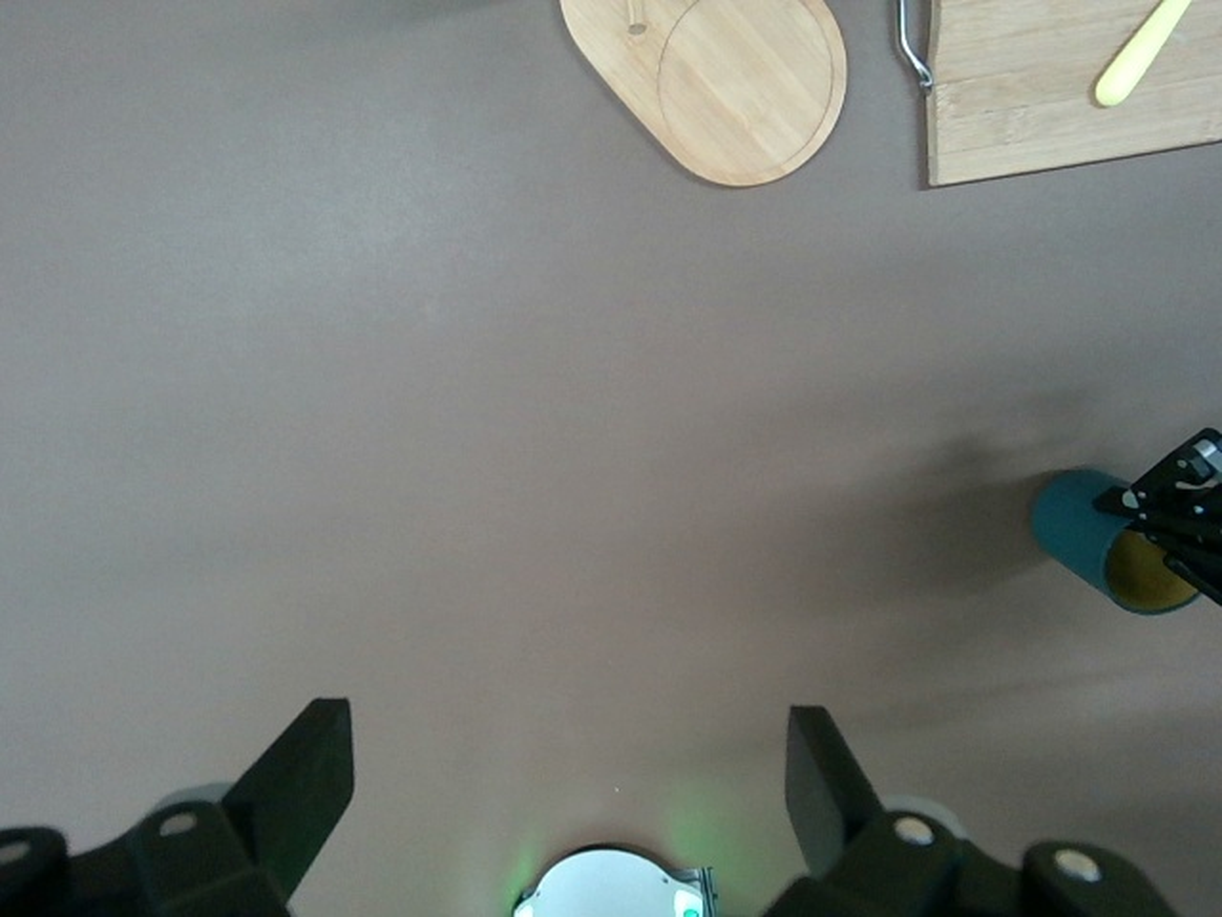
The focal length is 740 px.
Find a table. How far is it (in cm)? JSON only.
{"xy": [554, 763], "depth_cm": 68.7}
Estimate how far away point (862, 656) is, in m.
0.646
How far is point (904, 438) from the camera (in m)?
0.587
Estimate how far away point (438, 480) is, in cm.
60.7
